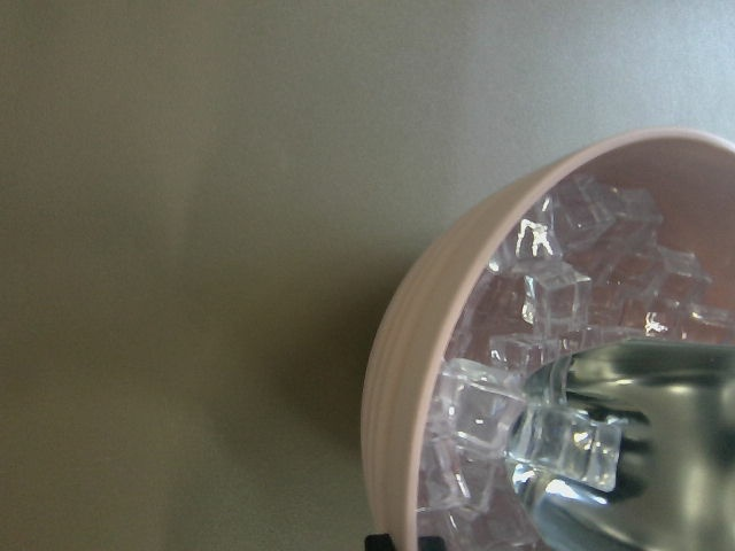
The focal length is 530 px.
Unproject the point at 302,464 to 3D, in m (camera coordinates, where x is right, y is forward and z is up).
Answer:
(-0.028, 0.227, -0.079)

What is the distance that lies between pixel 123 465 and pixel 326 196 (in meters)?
0.127

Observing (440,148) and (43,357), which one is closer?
(43,357)

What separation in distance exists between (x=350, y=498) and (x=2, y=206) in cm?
17.7

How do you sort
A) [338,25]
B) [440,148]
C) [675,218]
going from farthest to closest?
1. [440,148]
2. [338,25]
3. [675,218]

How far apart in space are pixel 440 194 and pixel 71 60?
0.501 feet

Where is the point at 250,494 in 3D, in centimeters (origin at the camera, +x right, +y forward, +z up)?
(-4.8, 21.7, -8.8)

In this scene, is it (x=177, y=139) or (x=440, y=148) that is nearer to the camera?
(x=177, y=139)

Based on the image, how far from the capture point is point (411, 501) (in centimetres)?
12.3

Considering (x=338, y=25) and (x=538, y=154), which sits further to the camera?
(x=538, y=154)

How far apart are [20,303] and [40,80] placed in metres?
0.073

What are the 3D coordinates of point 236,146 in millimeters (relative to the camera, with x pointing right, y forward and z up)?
(-50, 202, 50)

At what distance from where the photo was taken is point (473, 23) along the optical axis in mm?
247

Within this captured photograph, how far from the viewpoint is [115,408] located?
0.191m

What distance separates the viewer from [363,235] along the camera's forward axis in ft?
0.756

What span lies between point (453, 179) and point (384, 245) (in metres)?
0.047

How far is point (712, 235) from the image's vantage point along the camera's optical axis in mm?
193

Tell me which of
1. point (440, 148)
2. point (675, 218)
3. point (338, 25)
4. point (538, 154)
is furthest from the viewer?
point (538, 154)

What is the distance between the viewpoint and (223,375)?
0.208 m

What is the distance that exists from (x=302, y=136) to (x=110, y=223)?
7.9cm

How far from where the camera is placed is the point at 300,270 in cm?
21.8

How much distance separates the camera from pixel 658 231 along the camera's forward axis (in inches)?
7.65

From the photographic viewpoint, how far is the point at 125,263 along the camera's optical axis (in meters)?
0.188
